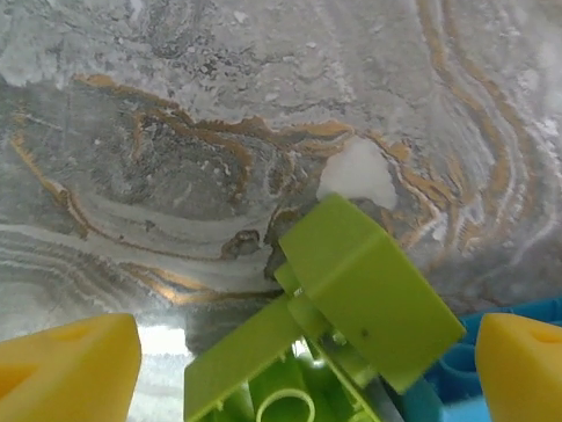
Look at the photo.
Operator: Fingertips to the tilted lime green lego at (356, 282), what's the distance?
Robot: 18 mm
